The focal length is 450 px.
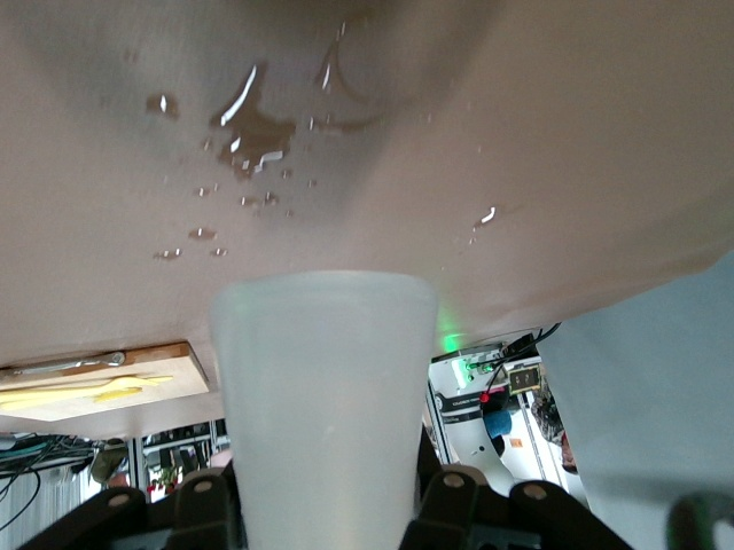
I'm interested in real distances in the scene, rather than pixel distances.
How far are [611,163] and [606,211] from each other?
0.103 m

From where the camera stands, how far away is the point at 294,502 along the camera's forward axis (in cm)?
11.3

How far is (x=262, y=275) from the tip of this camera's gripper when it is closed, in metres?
0.204

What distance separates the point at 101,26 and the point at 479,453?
4.094ft

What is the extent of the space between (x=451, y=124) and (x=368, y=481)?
161mm

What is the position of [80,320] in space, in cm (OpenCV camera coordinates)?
(-22.8, 3.4, 34.8)

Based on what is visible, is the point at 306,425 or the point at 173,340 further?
the point at 173,340

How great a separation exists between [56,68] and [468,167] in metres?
0.191

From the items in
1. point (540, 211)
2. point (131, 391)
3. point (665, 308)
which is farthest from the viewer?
point (665, 308)

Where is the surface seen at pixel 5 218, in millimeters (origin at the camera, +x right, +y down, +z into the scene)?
(-167, -27, 201)

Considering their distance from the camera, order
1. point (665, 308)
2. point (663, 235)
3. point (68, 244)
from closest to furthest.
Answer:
1. point (68, 244)
2. point (663, 235)
3. point (665, 308)

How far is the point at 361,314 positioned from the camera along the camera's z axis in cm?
11.4

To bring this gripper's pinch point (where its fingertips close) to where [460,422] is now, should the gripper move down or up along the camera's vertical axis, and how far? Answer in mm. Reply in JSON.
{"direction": "down", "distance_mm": 342}

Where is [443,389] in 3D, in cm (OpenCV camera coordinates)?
(20.8, 31.8, 125.6)

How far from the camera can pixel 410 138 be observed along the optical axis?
211 millimetres

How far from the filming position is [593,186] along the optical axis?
319 millimetres

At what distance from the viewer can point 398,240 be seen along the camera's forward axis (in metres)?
0.335

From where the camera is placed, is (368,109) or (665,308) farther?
(665,308)

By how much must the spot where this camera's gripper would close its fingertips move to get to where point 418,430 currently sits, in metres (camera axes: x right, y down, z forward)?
(0.025, -0.015, -0.035)

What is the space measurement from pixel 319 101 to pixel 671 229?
47.3 cm

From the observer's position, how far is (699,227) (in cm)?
50.3

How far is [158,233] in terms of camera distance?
0.246 m

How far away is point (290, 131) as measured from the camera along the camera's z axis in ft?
0.615

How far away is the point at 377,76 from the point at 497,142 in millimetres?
91

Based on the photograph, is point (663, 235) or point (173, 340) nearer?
point (173, 340)

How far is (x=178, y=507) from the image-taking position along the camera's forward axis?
106mm

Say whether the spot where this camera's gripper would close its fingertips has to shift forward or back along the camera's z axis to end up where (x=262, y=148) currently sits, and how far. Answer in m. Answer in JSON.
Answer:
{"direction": "forward", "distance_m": 0.031}
